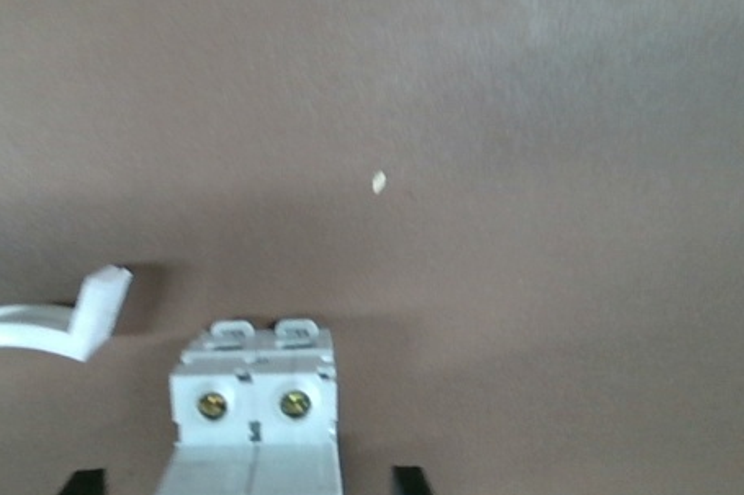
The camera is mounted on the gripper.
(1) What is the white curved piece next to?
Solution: The circuit breaker
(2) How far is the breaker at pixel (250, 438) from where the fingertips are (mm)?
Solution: 35
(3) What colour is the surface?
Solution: The surface is greyish brown.
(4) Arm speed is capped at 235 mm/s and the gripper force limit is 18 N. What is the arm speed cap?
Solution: The arm speed cap is 235 mm/s.
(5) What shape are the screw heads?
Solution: The screw heads are round.
